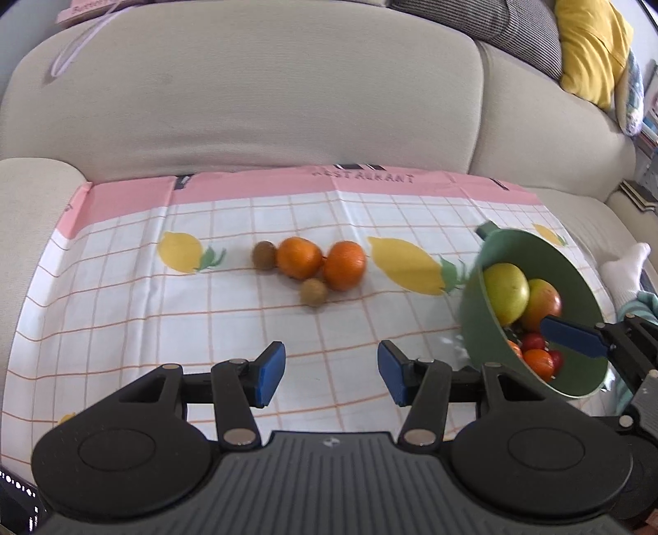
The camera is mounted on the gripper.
- What is the true 3D distance from the spot at pixel <554, 385> to the spot at pixel <355, 284>?
- ~26.1 cm
- What's the depth to the spot at pixel <375, 227>?
- ~37.9 cm
- Give an estimate of the distance between the spot at pixel <514, 101> and the spot at pixel <474, 269>.
- ~53.0 cm
- Looking at this photo, what's the depth of the spot at pixel <355, 284>?
- ~29.4 cm
- Figure out whether the spot at pixel <514, 101> or the spot at pixel <106, 308> is nearer the camera.
- The spot at pixel <106, 308>
- whats closer to the camera the spot at pixel <474, 269> or the spot at pixel <362, 229>
- The spot at pixel <474, 269>
- What's the distance from my viewpoint to the spot at pixel <554, 385>?
- ~26.4 cm
- Taking depth into account, what's the distance between the spot at pixel <375, 227> and the spot at pixel <362, 229>?
- ~1.9 cm
